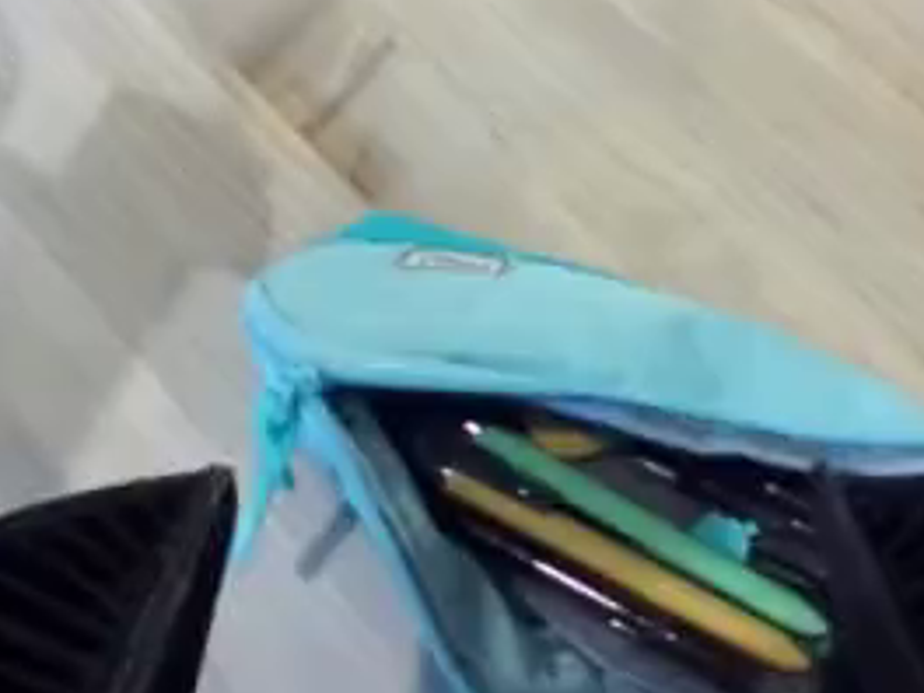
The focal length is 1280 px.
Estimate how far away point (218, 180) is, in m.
0.440
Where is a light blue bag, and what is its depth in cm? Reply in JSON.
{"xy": [407, 306], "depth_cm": 34.8}
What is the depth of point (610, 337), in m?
0.332
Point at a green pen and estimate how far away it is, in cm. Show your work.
Location: (554, 477)
Opposite edges: (465, 427), (825, 631)
Span in the image = sqrt((825 - 465)^2 + (631 - 427)^2) = 414 px
True span: about 11.7 cm
Depth = focal length * true span / span in the image = 1280 * 11.7 / 414 = 36.2 cm
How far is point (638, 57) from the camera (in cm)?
42.5
